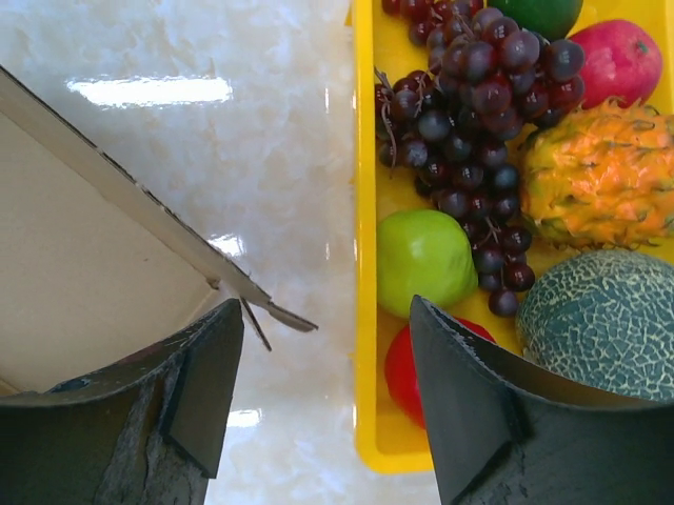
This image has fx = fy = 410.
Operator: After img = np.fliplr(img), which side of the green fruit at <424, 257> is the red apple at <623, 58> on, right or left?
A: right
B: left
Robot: B: left
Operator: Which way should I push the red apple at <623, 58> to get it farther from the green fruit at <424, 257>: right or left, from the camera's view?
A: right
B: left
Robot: A: right
